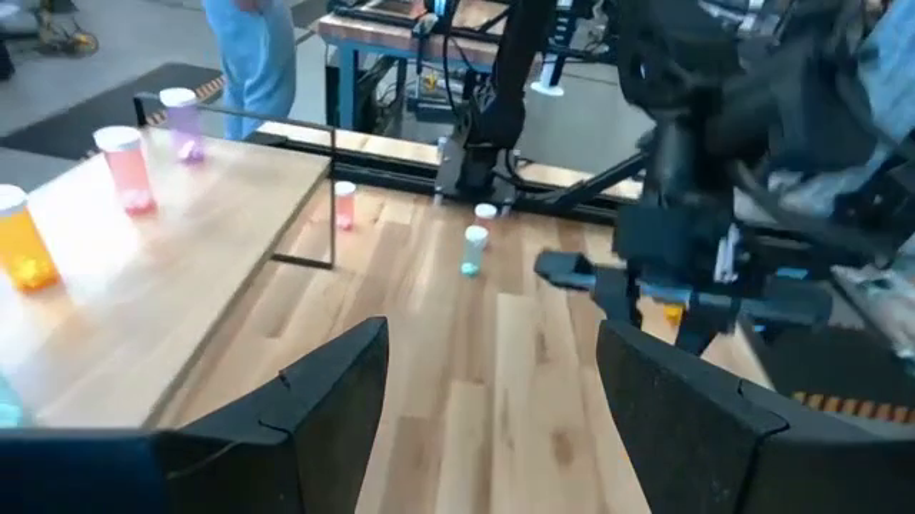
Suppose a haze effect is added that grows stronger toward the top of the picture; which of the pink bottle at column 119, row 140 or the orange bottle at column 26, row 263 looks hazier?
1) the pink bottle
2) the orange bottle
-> 1
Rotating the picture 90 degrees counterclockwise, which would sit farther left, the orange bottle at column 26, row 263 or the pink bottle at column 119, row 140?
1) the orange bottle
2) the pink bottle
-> 2
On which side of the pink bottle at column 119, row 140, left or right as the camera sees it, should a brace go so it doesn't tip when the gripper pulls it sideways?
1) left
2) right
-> 2
